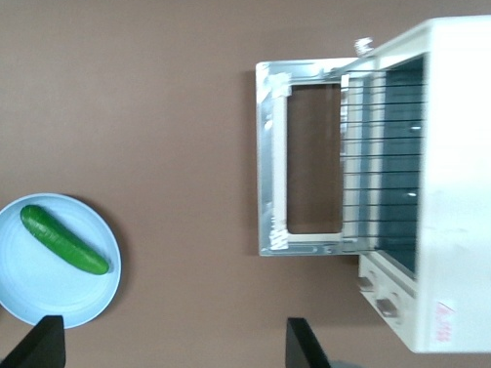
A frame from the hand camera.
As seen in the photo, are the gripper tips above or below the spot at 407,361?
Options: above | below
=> above
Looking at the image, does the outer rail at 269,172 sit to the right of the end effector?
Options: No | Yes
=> Yes
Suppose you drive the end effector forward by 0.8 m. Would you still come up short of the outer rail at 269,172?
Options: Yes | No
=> No
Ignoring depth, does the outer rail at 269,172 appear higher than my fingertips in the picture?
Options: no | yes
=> yes
